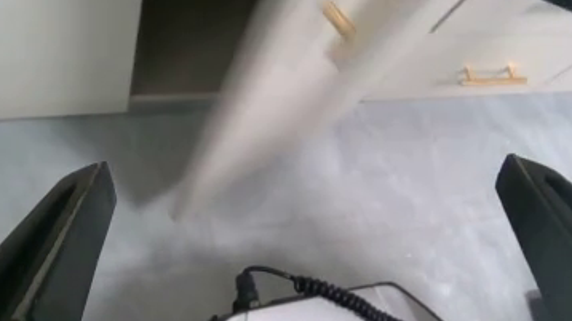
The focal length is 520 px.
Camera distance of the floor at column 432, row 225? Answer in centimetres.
103.9
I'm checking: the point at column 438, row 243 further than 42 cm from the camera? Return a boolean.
true
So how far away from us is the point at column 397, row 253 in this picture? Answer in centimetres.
99.1
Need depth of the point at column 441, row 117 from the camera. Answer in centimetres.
112.9
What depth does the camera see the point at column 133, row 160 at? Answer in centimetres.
86.6
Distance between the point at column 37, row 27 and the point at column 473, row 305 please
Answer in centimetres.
88.7
